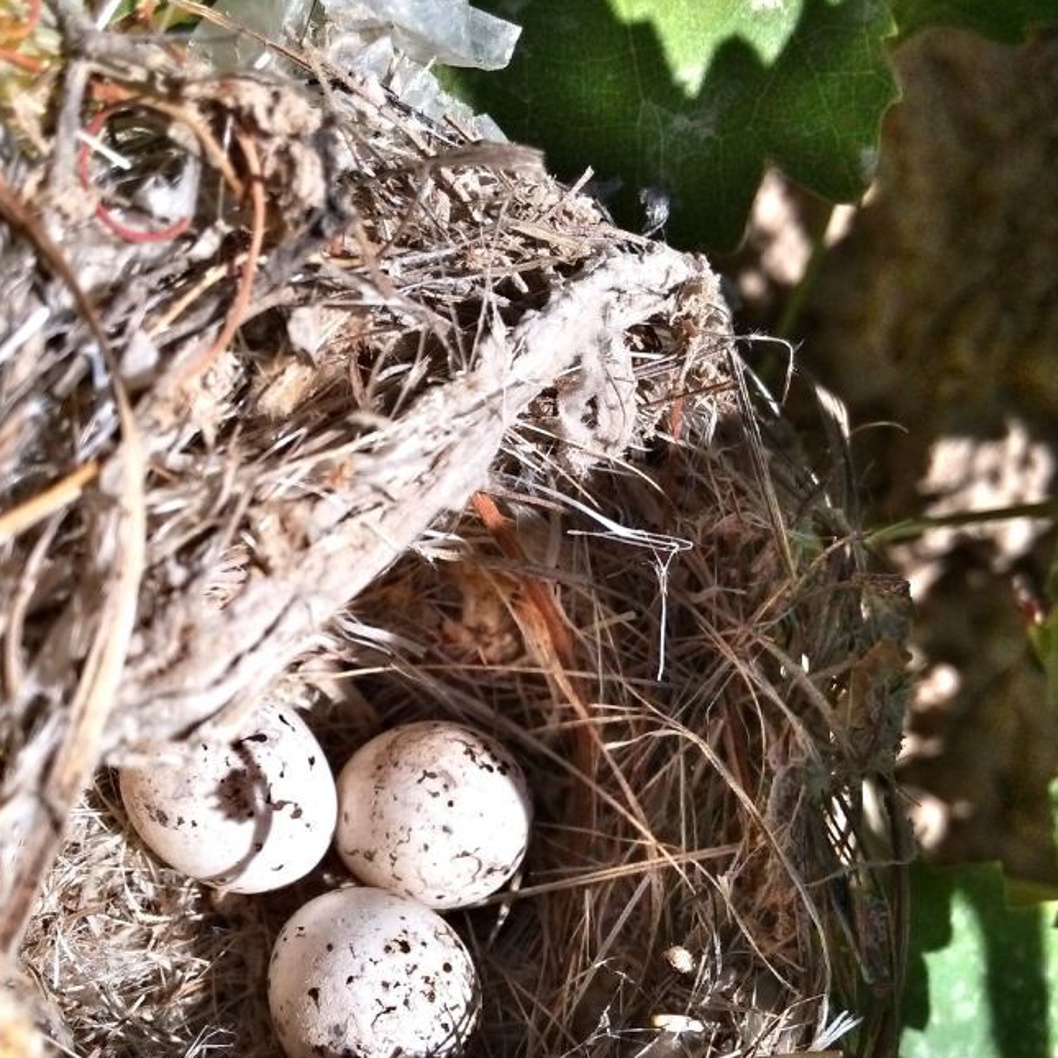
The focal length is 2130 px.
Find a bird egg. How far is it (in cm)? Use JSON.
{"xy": [238, 804], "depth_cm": 17.5}
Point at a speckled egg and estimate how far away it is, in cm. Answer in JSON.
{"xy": [373, 996], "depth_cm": 17.4}
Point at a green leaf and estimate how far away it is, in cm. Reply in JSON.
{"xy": [686, 56], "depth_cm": 18.7}
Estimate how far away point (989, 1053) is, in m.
0.211
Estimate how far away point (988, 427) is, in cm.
22.4
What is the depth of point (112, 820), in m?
0.184
